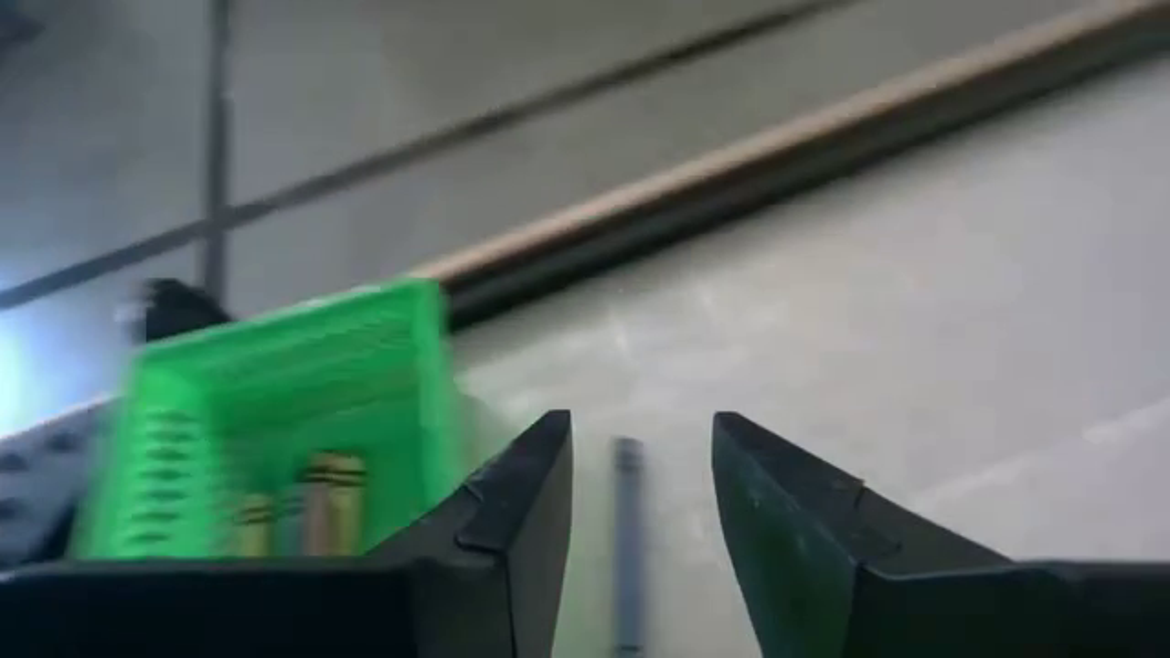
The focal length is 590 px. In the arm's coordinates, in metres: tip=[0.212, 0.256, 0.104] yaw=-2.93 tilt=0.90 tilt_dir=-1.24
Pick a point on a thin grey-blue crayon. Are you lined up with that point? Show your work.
Thin grey-blue crayon: pixel (627, 521)
Spot straight below the gripper: (669, 552)
Error right in the image ≈ -0.014 m
Error up in the image ≈ 0.010 m
Image right, in the arm's axes = (cos(yaw), sin(yaw)) = (cos(-2.93), sin(-2.93)) = (-0.978, -0.210)
Image up, in the arm's axes = (-sin(yaw), cos(yaw)) = (0.210, -0.978)
Move = error right × image right + error up × image up = -0.014 × (-0.978, -0.210) + 0.010 × (0.210, -0.978) = (0.016, -0.007) m
Target = tip + move = (0.212, 0.256) + (0.016, -0.007) = (0.228, 0.249) m
Distance to move = √(0.016² + (-0.007)²) = 0.017 m
Lined up (within 0.02 m)? 0.017 < 0.02, so yes
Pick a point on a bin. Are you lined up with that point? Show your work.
Bin: pixel (275, 439)
Spot straight below the gripper: (669, 552)
Error right in the image ≈ -0.158 m
Error up in the image ≈ 0.048 m
Image right, in the arm's axes = (cos(yaw), sin(yaw)) = (cos(-2.93), sin(-2.93)) = (-0.978, -0.210)
Image up, in the arm's axes = (-sin(yaw), cos(yaw)) = (0.210, -0.978)
Move = error right × image right + error up × image up = -0.158 × (-0.978, -0.210) + 0.048 × (0.210, -0.978) = (0.165, -0.014) m
Target = tip + move = (0.212, 0.256) + (0.165, -0.014) = (0.377, 0.242) m
Distance to move = √(0.165² + (-0.014)²) = 0.166 m
Lined up (within 0.02 m)? 0.166 ≥ 0.02, so no
